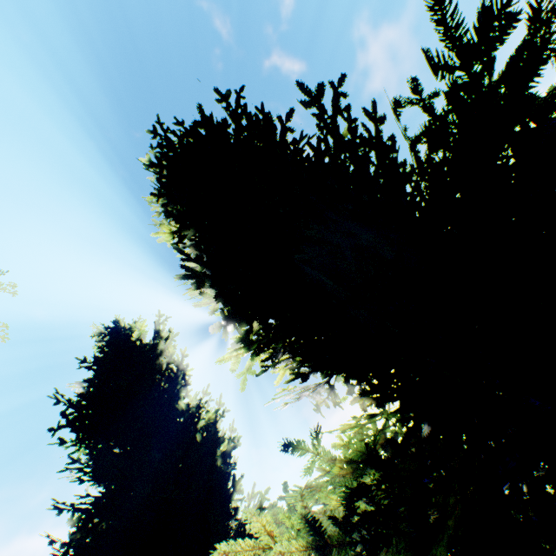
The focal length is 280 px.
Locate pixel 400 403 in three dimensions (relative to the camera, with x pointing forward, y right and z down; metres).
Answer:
(3.61, 1.60, 1.63)

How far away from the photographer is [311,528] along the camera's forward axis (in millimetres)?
1507

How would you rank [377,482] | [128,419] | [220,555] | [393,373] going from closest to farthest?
[377,482]
[220,555]
[393,373]
[128,419]

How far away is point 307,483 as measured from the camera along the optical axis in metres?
1.75

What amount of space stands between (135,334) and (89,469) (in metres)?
3.73

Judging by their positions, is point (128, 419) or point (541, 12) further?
point (128, 419)

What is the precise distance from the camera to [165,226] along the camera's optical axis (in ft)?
17.2

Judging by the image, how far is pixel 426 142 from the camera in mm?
2385

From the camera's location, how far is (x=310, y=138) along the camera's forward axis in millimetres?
4891

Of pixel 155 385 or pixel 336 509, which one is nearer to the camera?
pixel 336 509

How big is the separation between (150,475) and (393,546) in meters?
5.88

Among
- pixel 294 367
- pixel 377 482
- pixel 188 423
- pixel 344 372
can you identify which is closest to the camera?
pixel 377 482

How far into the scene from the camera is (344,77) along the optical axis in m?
3.66

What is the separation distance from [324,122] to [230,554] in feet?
14.1

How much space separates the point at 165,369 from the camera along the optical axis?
8.34 m

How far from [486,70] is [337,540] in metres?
3.48

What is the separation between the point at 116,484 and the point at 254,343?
5013 millimetres

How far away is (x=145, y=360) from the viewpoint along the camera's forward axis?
29.7 ft

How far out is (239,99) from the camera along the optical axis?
231 inches

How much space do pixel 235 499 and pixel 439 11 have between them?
8.76 meters

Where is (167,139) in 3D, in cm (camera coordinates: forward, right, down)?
(692, -276, -345)

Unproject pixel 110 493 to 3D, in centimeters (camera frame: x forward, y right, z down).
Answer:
(555, -334, 431)

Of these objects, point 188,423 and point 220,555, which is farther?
point 188,423
